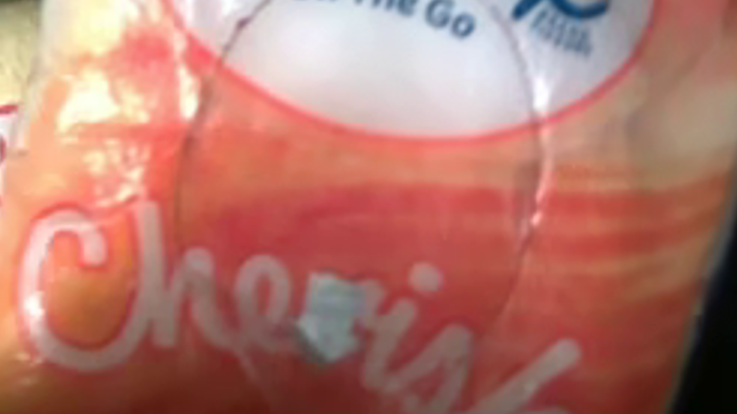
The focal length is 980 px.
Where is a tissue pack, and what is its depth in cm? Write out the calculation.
Position in the image: (358, 208)
Opposite edges: (9, 170), (703, 308)
Size in pixels = √((703 − 9)² + (308 − 170)²) = 708 px
Actual size ≈ 5.0 cm
Distance = focal length × actual size ÷ size in pixels = 980 × 5.0 ÷ 708 = 6.9 cm
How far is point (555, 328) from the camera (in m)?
0.066
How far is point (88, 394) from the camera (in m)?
0.071
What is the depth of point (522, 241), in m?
0.064
